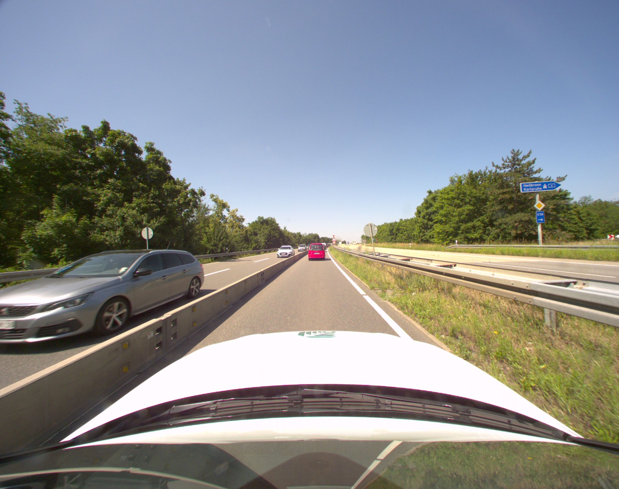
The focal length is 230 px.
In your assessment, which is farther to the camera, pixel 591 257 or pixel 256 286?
pixel 591 257

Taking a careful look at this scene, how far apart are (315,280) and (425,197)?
42.9m

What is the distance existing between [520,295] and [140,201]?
75.6 ft

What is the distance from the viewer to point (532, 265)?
33.4ft

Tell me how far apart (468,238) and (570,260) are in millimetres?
22767

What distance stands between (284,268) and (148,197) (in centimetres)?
1439

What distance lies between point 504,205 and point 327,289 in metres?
31.2

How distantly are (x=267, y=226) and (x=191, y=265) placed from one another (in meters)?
55.2

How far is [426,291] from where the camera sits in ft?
18.3

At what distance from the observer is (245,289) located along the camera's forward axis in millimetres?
6975

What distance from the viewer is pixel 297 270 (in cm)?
1384

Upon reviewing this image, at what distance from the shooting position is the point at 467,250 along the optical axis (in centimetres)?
2282

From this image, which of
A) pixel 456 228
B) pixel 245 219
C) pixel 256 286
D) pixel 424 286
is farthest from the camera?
pixel 245 219

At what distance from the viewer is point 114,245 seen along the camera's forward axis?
1670 cm

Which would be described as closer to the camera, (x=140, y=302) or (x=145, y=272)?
(x=140, y=302)

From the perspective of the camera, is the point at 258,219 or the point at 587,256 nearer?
the point at 587,256

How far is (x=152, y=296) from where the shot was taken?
16.6ft

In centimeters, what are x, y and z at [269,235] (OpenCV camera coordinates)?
(-1097, -195, 5704)

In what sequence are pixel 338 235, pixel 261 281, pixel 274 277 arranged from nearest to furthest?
pixel 261 281 → pixel 274 277 → pixel 338 235

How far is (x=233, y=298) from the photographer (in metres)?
6.06

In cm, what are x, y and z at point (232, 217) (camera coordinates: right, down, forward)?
(-1639, -513, 4692)

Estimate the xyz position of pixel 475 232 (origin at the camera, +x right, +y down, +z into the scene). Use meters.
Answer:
(21.47, -1.39, 30.83)

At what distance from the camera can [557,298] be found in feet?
9.00
